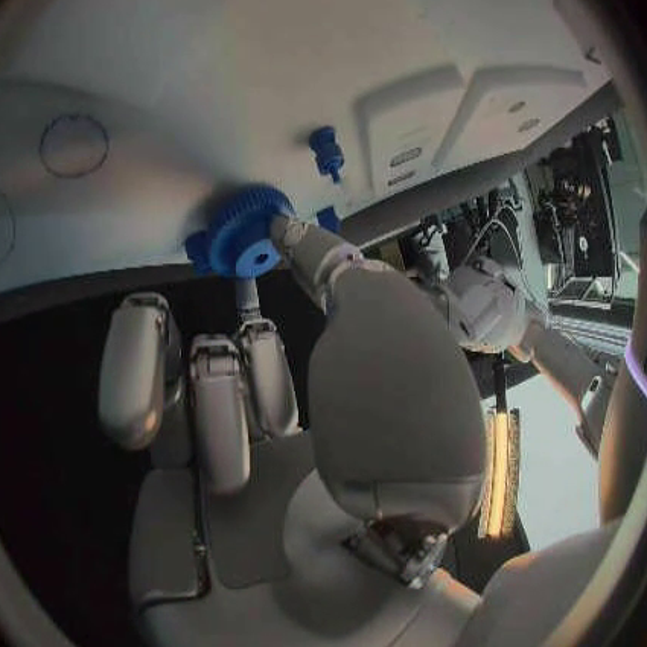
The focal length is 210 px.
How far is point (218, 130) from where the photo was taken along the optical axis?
56 mm

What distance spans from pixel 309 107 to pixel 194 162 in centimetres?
5.1

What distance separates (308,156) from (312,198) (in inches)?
2.17

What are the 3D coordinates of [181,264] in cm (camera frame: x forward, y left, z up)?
(15.0, 12.4, 4.2)

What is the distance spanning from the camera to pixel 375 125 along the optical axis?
0.080m

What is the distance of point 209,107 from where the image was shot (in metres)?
0.045

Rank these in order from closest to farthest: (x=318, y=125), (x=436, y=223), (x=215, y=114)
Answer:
(x=215, y=114) → (x=318, y=125) → (x=436, y=223)

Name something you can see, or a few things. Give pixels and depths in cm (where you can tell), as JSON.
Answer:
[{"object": "gear", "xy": [247, 230]}, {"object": "small blue peg", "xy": [325, 149], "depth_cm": 8.5}]

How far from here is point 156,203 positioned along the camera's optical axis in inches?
2.71

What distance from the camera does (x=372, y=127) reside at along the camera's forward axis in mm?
81

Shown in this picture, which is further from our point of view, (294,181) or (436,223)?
(436,223)

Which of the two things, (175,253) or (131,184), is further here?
(175,253)

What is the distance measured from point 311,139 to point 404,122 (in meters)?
0.049

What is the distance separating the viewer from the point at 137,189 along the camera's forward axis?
0.055 meters

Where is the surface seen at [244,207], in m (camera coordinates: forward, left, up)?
(0.103, 0.044, 0.052)

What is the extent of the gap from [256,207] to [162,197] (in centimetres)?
5.3

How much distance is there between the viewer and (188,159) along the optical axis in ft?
0.196

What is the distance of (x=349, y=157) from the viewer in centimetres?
11.4
